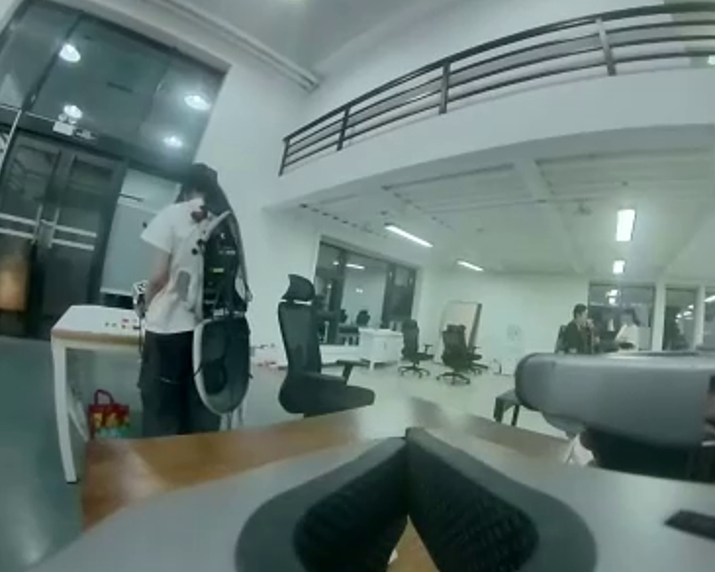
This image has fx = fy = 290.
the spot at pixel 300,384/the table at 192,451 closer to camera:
the table at 192,451
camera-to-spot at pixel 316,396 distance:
5.4 ft
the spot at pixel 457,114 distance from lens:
7.3 ft
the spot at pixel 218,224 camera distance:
3.8 ft
